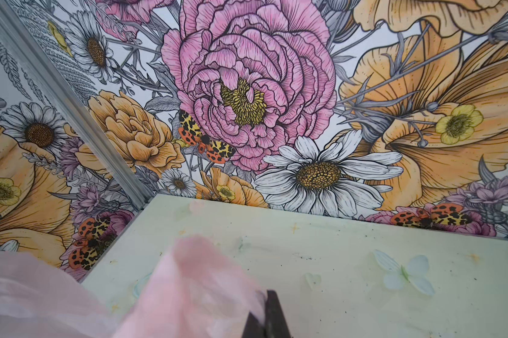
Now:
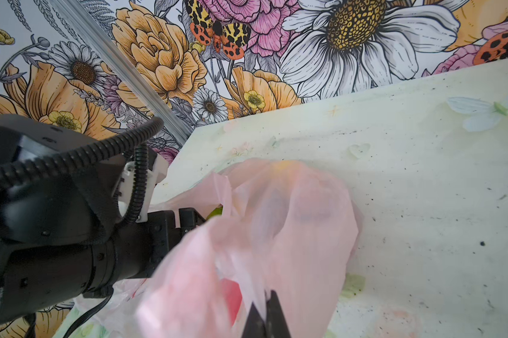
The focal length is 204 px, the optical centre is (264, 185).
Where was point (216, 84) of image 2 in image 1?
[191, 171]
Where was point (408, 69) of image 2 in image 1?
[350, 211]
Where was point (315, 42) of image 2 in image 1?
[287, 176]
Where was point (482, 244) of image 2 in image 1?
out of view
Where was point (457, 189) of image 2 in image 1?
out of view
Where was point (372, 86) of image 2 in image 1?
[325, 214]
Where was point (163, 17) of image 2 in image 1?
[153, 113]
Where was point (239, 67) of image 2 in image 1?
[217, 168]
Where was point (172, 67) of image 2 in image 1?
[148, 146]
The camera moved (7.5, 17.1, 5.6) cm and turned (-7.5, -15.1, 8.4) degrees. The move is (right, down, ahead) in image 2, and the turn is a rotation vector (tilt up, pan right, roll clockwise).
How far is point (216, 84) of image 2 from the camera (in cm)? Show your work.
Match in image 1: (191, 171)
Lens distortion: small, but non-square pixels can throw off triangulation
Depth by eye ≈ 58.4 cm
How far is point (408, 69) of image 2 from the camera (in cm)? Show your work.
Match in image 1: (350, 211)
Lens distortion: small, but non-square pixels can throw off triangulation
Depth by eye ≈ 40.3 cm
